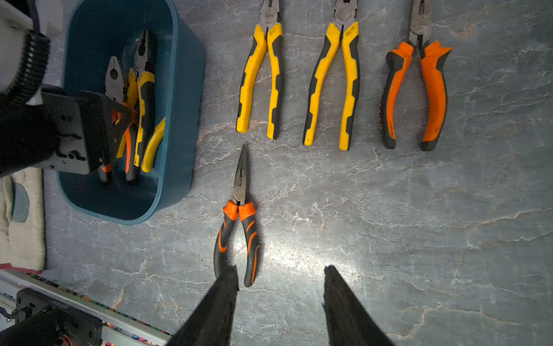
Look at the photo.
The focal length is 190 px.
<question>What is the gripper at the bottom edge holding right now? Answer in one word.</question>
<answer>Nothing</answer>
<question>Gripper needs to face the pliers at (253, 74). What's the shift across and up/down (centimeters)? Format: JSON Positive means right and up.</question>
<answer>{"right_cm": -3.2, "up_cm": 7.7}</answer>
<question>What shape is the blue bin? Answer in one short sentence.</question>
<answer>The blue bin is roughly rectangular with rounded corners.</answer>
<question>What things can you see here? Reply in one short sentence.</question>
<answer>I can see several pliers, a blue bin, a grey surface, and parts of some black robotic equipment.</answer>
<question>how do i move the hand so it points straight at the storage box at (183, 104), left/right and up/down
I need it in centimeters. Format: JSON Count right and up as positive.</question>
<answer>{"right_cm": -11.1, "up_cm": 4.9}</answer>
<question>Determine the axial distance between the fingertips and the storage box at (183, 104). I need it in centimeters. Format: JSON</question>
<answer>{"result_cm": 16.6}</answer>
